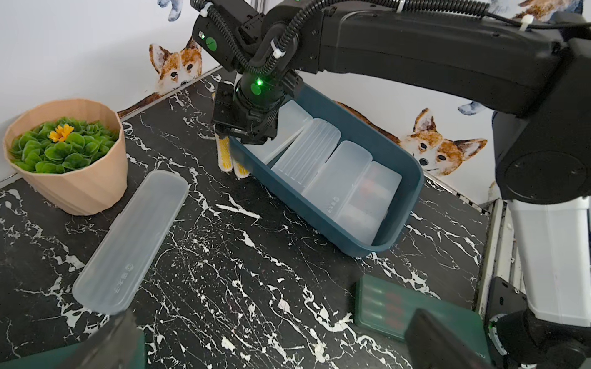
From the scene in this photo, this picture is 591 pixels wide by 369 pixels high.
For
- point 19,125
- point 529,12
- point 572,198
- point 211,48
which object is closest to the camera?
point 572,198

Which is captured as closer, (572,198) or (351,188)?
(572,198)

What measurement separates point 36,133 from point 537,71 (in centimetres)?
52.9

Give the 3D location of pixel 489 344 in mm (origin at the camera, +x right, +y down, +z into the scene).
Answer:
(293, 227, 465)

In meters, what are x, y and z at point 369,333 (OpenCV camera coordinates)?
(0.106, 0.205, 0.437)

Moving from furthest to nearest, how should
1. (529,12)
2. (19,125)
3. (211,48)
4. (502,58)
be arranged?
(529,12) > (19,125) > (211,48) > (502,58)

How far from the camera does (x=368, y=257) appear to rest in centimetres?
50.7

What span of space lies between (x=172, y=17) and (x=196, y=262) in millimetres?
460

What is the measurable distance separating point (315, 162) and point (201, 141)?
23.4cm

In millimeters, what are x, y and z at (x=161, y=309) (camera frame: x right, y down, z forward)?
(-184, 159, 379)

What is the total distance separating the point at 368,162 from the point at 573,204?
1.127 feet

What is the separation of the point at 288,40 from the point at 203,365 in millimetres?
372

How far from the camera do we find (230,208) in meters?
0.490

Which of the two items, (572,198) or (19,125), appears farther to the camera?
(19,125)

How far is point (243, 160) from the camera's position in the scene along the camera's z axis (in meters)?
0.505

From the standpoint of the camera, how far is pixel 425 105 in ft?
2.134

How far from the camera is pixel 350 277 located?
18.80 inches

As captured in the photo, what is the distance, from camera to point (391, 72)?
0.820ft

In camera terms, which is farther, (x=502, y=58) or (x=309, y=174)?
(x=309, y=174)

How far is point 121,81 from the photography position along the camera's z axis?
1.715ft

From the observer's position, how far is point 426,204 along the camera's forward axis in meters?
0.613

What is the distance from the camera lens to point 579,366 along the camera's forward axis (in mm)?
387

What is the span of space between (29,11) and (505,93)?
1.883 ft
